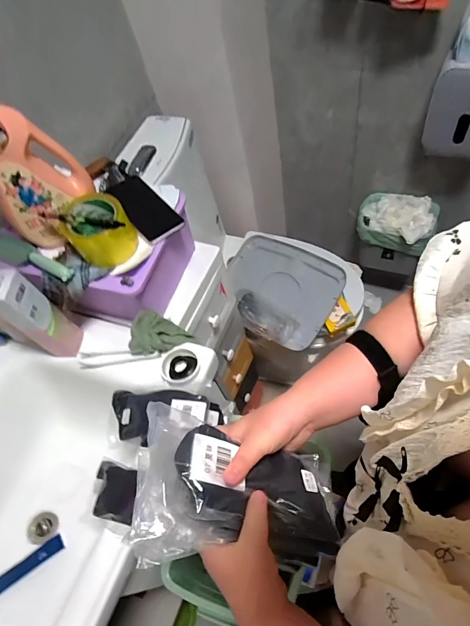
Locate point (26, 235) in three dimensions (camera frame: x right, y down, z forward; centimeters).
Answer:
(-33.1, -10.0, 71.9)

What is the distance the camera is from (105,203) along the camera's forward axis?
0.70 metres

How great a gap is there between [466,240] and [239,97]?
1.24 m

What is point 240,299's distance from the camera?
106.9 centimetres

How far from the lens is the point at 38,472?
73.6cm

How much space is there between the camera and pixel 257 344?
3.714 ft

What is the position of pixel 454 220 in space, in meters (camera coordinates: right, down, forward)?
(0.862, -0.316, 1.328)

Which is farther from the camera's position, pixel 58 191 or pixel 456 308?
pixel 58 191

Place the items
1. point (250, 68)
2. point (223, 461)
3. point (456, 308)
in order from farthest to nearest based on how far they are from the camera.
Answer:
1. point (250, 68)
2. point (223, 461)
3. point (456, 308)

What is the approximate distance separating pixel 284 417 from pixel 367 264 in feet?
4.37

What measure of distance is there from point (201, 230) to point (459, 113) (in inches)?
33.95

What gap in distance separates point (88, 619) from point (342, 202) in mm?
1760

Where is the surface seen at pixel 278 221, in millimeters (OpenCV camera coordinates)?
(263, -384, 1875)

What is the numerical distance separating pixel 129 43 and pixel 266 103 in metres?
0.46

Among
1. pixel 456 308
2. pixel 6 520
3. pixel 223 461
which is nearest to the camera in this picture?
pixel 456 308

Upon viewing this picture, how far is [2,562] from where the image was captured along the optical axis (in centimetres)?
64.8

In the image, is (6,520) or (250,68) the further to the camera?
(250,68)

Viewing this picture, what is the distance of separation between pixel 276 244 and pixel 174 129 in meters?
0.40

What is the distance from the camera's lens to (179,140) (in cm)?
118.0

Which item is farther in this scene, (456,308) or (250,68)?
(250,68)

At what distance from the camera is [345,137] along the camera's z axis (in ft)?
4.82

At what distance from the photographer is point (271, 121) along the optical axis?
1.46 m

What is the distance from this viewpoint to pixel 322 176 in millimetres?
1644
